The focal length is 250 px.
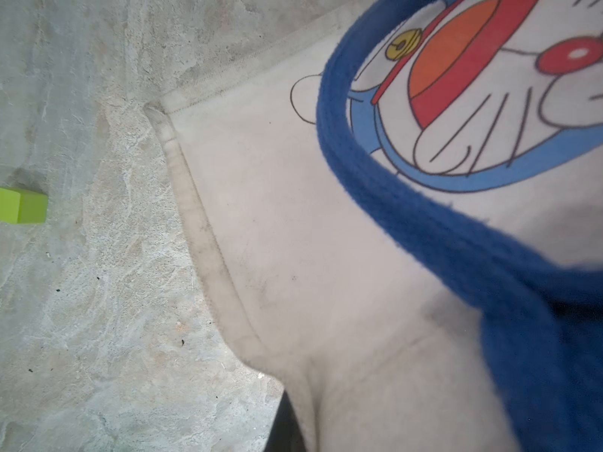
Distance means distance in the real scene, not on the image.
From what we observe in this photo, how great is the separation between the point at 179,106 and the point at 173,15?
3.30 inches

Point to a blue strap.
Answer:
[459, 242]

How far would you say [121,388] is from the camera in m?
0.296

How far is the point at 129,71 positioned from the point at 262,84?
137mm

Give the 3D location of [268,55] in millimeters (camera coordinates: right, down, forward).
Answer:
(-35, -169, 272)

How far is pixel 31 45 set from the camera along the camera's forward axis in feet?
0.857

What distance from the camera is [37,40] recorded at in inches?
10.28

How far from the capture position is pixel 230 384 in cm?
30.2

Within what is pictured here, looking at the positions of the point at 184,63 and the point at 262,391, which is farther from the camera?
the point at 262,391

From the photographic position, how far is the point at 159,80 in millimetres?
270

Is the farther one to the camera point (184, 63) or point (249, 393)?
point (249, 393)

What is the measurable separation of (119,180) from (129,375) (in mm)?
209

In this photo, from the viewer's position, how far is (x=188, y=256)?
0.286m

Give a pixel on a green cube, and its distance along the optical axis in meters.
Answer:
(17, 204), 0.250 meters

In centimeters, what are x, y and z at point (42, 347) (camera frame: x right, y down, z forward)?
(-29.2, 12.7, 28.6)

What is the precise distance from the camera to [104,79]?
0.267m

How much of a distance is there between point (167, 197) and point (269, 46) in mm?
186

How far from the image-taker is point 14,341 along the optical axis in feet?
0.931

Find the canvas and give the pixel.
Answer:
[341,274]
